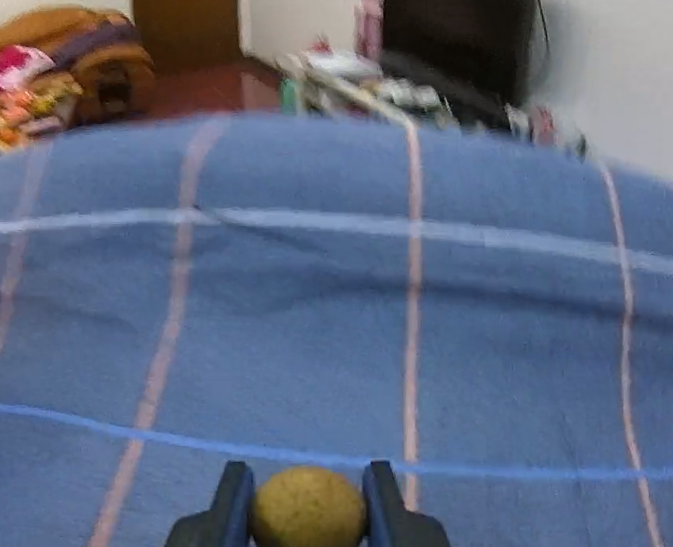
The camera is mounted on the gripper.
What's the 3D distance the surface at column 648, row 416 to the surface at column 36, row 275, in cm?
28.6

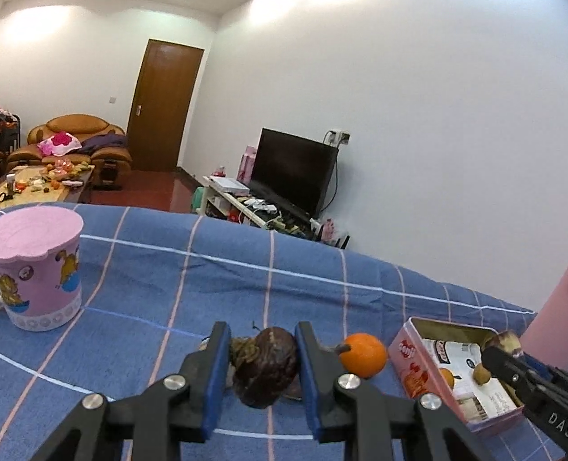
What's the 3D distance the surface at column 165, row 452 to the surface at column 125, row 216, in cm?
30.0

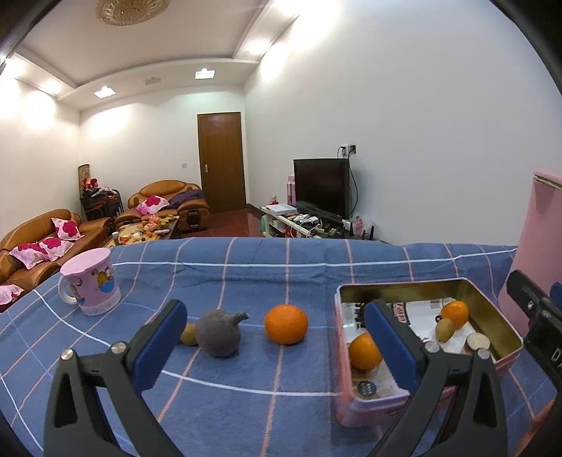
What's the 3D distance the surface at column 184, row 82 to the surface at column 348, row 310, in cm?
458.9

